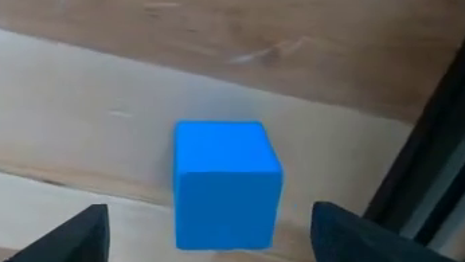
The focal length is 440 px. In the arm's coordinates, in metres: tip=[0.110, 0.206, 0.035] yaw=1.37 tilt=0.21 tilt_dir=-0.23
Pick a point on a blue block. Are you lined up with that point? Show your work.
Blue block: at (226, 163)
Spot straight below the gripper: (211, 182)
Gap right in the image ≈ 0.005 m
Gap up in the image ≈ 0.003 m
Image right, in the arm's axes = (cos(yaw), sin(yaw)) = (cos(1.37), sin(1.37)) = (0.199, 0.980)
Image up, in the arm's axes = (-sin(yaw), cos(yaw)) = (-0.980, 0.199)
Move = gap right · image right + gap up · image up = 0.005 · (0.199, 0.980) + 0.003 · (-0.980, 0.199) = (-0.002, 0.005) m
New position = tip + move = (0.110, 0.206) + (-0.002, 0.005) = (0.108, 0.211) m
Distance to move = √((-0.002)² + 0.005²) = 0.005 m
Lined up (within 0.02 m)? 0.005 < 0.02, so yes
